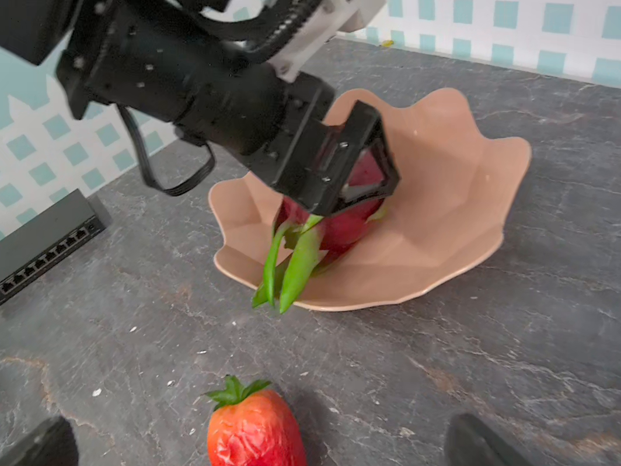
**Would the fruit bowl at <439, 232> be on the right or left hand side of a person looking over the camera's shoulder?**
right

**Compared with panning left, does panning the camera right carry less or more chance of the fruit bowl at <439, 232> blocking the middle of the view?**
more

